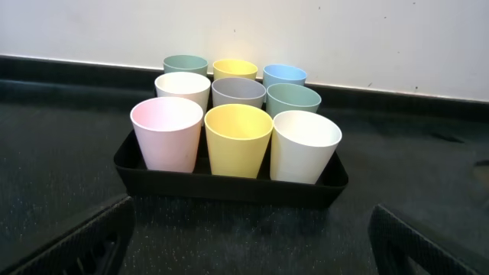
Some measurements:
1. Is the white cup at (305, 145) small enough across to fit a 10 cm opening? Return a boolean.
True
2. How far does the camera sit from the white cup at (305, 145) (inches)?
~9.6 in.
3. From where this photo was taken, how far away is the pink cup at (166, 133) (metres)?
~0.241 m.
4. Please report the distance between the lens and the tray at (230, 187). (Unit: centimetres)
~26.9 cm.
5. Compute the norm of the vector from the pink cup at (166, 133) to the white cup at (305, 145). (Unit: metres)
~0.136 m.
